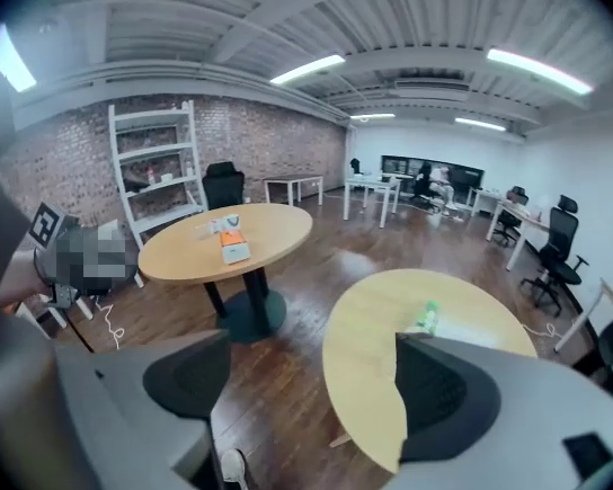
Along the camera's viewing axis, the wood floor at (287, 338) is 107 cm out.
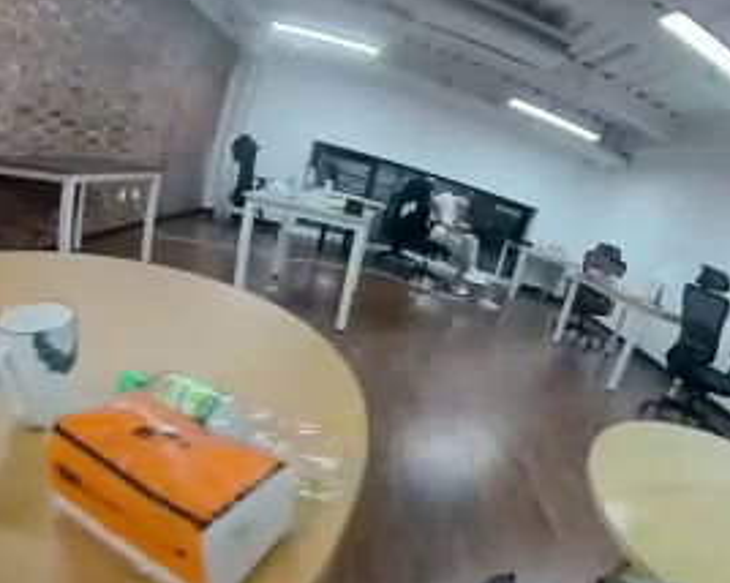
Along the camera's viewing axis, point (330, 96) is 570 cm out.
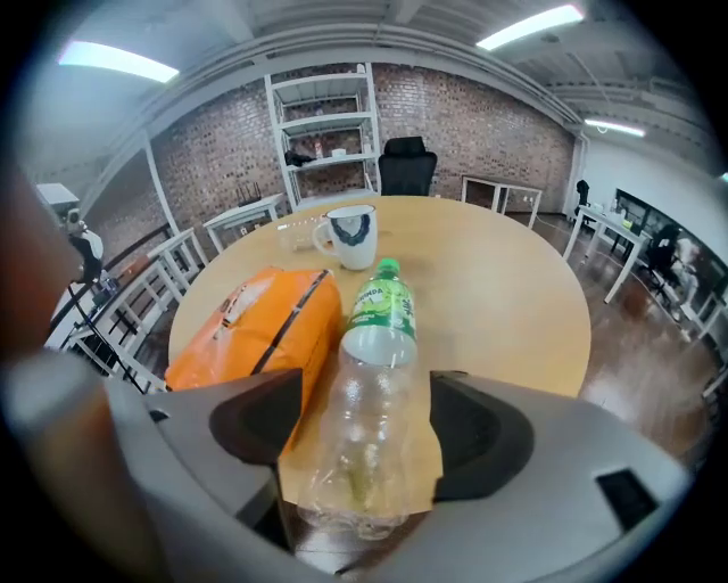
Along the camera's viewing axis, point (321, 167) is 201 cm out.
